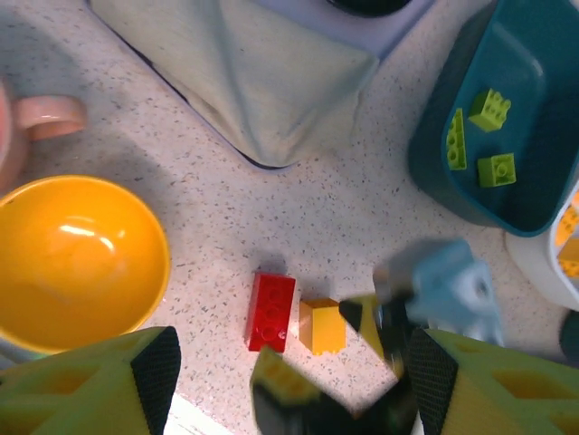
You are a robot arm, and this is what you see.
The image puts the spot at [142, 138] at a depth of two hundred eighty-three millimetres.
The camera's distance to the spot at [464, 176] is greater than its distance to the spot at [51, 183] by one hundred seventy-five millimetres.
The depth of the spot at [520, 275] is four hundred twenty-four millimetres.
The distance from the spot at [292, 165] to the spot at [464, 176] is two hundred one millimetres.
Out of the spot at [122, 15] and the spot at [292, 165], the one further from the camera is the spot at [292, 165].
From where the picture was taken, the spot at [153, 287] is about two hundred thirty-nine millimetres away.
